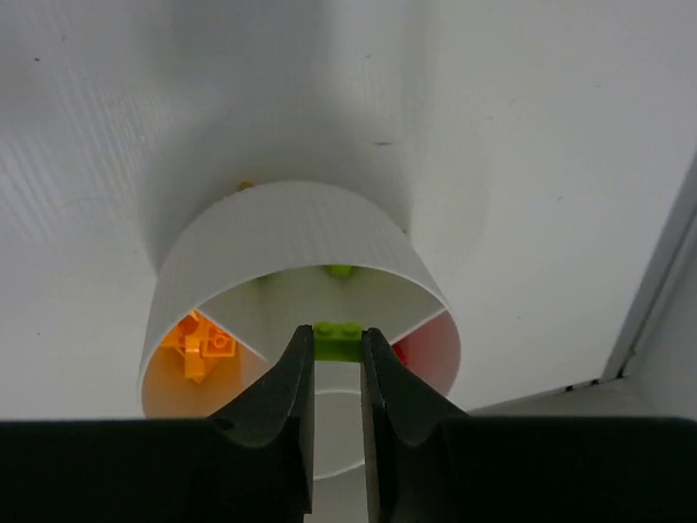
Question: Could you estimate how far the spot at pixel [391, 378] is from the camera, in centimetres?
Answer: Approximately 10 cm

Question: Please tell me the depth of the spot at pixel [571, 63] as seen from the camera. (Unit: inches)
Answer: Approximately 10 in

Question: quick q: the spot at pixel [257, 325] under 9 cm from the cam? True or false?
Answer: False

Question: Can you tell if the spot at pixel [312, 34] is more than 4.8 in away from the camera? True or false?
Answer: True

